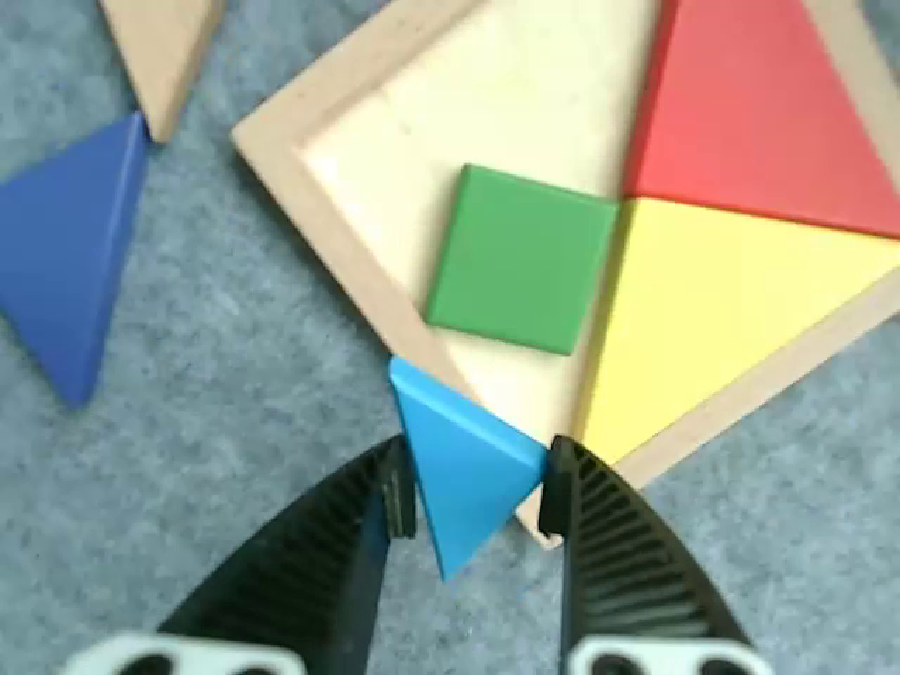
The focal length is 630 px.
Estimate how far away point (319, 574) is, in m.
0.086
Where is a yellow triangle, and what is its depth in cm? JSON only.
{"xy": [717, 311], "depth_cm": 14.5}
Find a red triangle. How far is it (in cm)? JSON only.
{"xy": [760, 114], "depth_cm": 13.5}
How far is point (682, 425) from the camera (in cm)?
15.1
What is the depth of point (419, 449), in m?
0.111
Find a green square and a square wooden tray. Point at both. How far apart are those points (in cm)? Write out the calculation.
Green square: at (521, 259), depth ≈ 13.8 cm
Square wooden tray: at (325, 214), depth ≈ 13.6 cm
Gap across the image ≈ 4.3 cm
Depth gap = 13.8 − 13.6 = 0.2 cm
Straight-line distance = √(gap across the image² + depth gap²) = √(4.3² + 0.2²) = 4.3 cm
